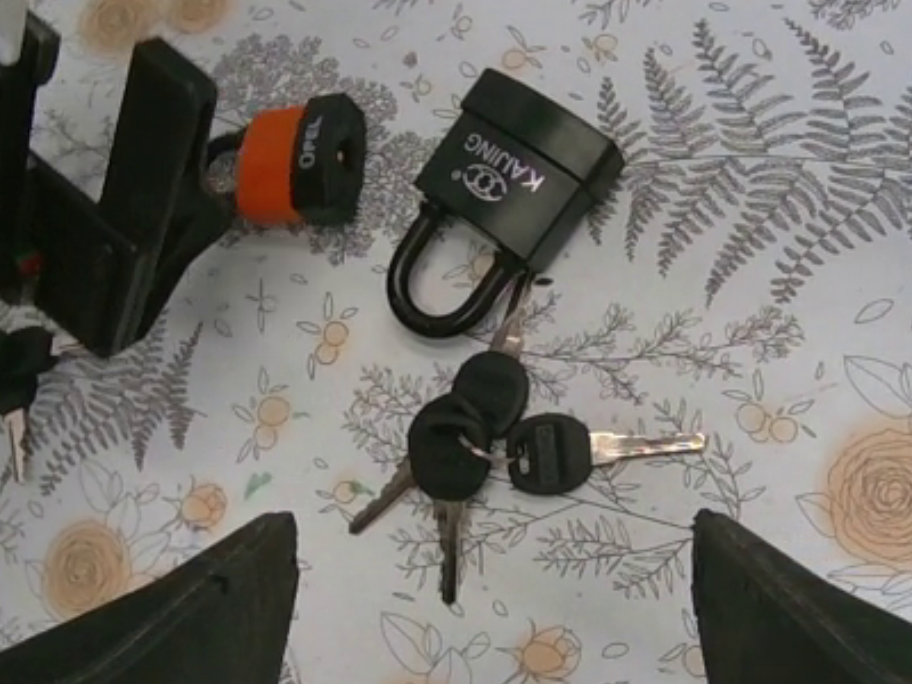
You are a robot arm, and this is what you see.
To crop away whatever lies beyond the black padlock near (523, 169), on the side opposite the orange-bodied padlock near (304, 153), which edge of the image would you trim, left or right? right
In top-left-origin pixel coordinates, would checking whether the y of the black-headed key near (552, 450) is below the y of the black padlock near (523, 169) numerically return true? no
After mirroring the image horizontally, which of the two has the smaller x coordinate, the black-headed key near (552, 450) or the orange-bodied padlock near (304, 153)? the black-headed key
